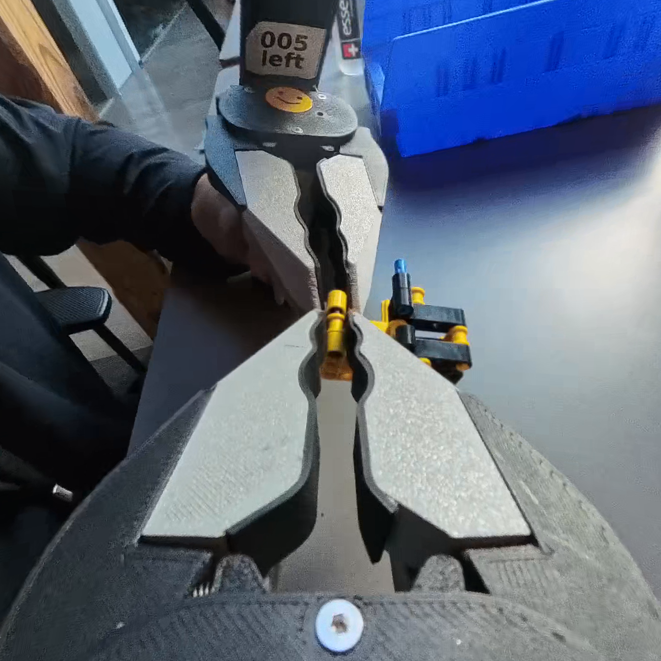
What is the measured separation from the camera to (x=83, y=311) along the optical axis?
0.50m

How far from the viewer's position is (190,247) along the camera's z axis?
1.124 ft

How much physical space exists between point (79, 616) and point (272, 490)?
3.1cm

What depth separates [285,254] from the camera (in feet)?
0.54

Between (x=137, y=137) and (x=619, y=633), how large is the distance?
0.44 meters

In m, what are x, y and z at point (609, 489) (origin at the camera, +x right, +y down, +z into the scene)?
(0.123, 0.071, 0.169)

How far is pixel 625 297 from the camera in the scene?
23.8 cm

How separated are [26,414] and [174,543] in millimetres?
273

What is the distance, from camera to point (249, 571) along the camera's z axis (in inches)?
2.22

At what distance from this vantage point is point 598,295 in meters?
0.24

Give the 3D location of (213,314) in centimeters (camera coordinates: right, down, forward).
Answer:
(-9.0, -1.1, 30.7)

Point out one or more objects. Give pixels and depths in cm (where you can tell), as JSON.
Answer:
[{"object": "assembly", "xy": [427, 331]}, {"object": "blue bin", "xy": [529, 51], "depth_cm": 33.8}]

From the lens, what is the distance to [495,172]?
0.36 meters

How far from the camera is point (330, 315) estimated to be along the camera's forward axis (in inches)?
5.82
